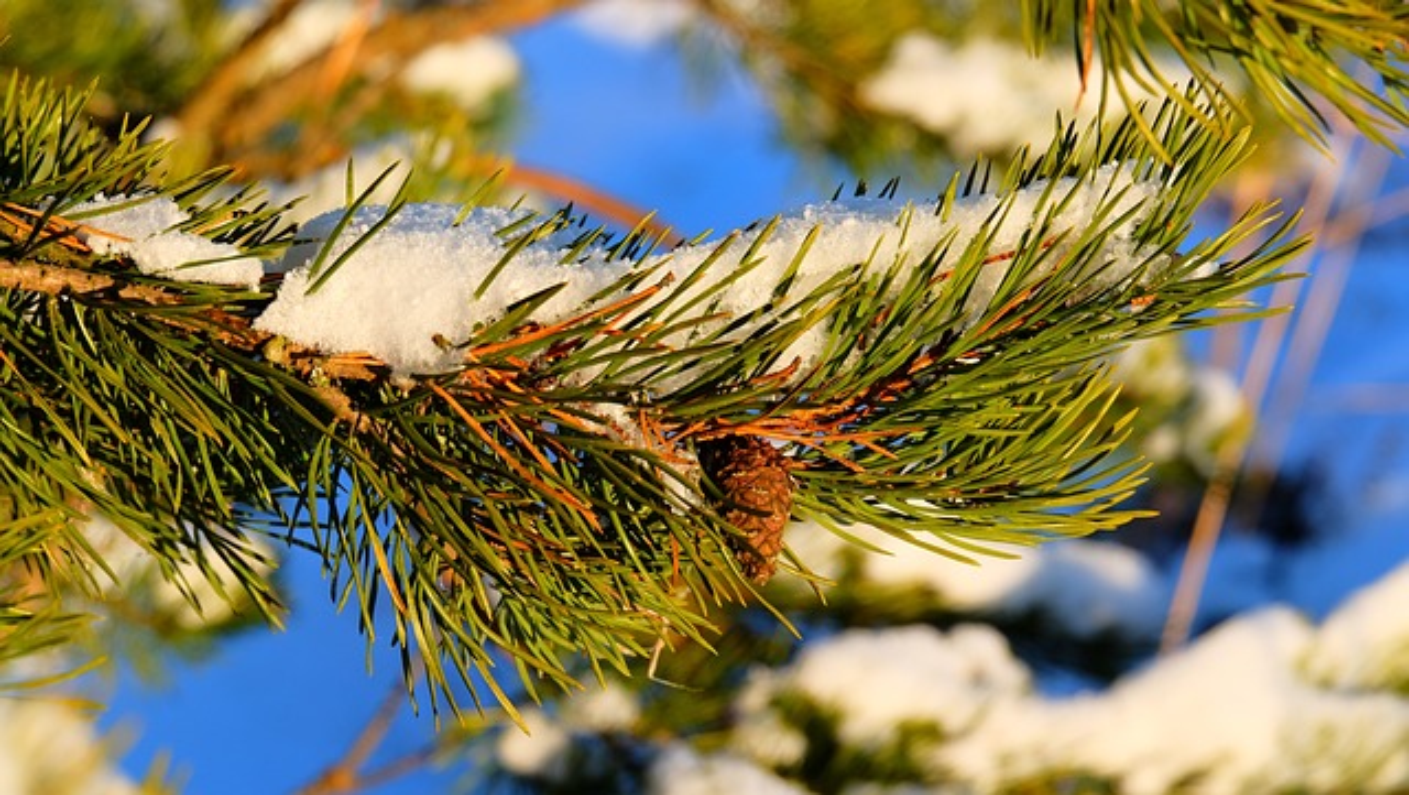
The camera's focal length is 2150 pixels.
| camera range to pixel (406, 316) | 58.8 cm. |
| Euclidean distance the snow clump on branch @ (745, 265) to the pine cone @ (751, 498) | 6.6 cm. |
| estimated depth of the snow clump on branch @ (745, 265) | 57.7 cm. |
